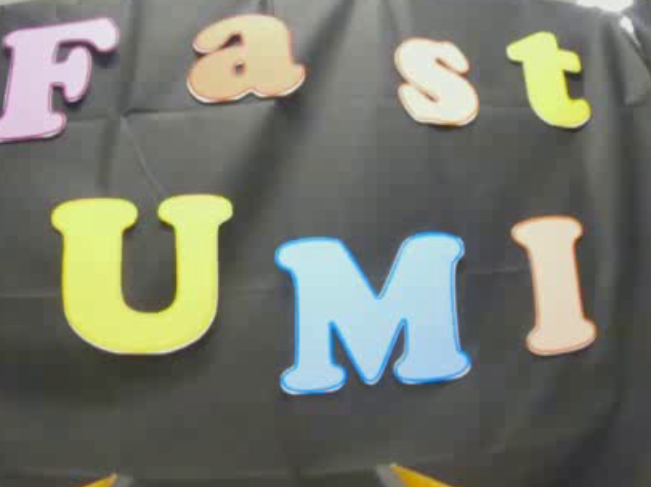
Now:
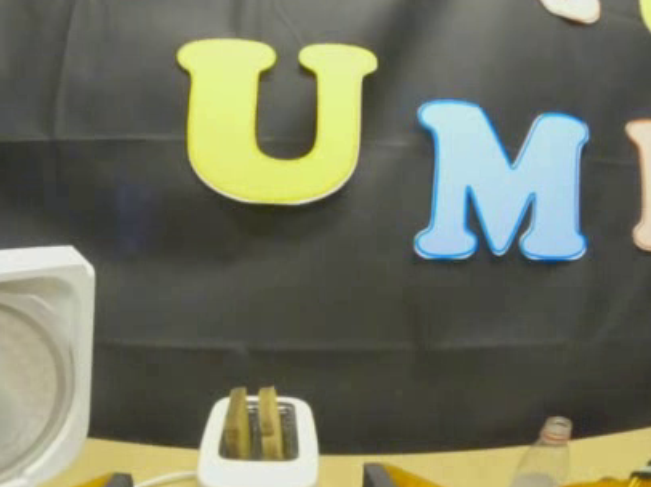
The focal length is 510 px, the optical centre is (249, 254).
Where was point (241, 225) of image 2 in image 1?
[121, 369]
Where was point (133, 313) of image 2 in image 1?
[33, 449]
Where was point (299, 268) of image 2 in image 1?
[170, 407]
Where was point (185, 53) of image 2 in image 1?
[58, 214]
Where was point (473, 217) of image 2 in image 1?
[340, 350]
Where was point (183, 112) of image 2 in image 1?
[58, 272]
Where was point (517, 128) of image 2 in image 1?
[382, 255]
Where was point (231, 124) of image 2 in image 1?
[100, 282]
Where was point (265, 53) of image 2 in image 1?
[128, 210]
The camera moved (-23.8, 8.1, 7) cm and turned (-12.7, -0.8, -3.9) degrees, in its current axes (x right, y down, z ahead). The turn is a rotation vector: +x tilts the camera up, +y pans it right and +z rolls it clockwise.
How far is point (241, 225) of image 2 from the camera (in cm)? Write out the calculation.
In image 1: (121, 369)
Lens distortion: too large to triangulate
Estimated depth ≈ 89.1 cm
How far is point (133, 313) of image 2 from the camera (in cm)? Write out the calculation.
In image 1: (33, 449)
Lens distortion: too large to triangulate
Estimated depth ≈ 90.3 cm
